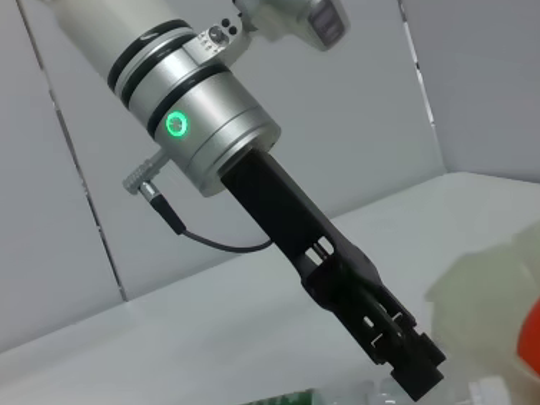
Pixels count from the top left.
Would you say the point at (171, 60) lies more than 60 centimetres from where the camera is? No
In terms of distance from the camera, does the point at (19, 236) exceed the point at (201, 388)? Yes
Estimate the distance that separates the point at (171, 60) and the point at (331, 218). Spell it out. Fifty-five centimetres
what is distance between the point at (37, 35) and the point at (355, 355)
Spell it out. Forty-three centimetres
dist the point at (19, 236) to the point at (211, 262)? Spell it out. Twenty centimetres
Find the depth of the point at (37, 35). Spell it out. Eighty-two centimetres
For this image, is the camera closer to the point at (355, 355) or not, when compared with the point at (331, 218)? Yes
